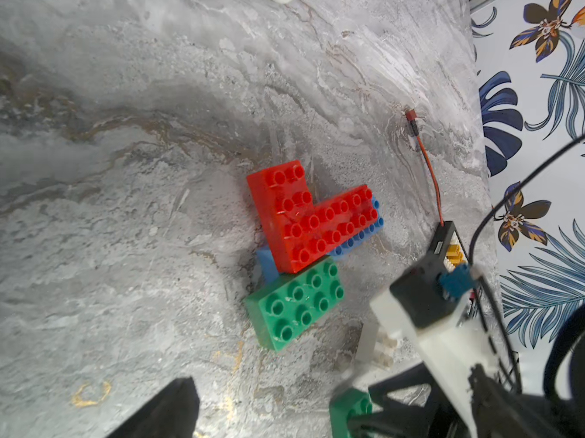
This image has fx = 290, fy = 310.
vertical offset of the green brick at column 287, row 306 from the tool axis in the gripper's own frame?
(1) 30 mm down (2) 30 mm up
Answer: 1
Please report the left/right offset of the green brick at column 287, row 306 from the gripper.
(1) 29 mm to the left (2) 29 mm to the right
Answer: 1
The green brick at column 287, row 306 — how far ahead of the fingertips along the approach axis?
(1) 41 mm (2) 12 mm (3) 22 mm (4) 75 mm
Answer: 4
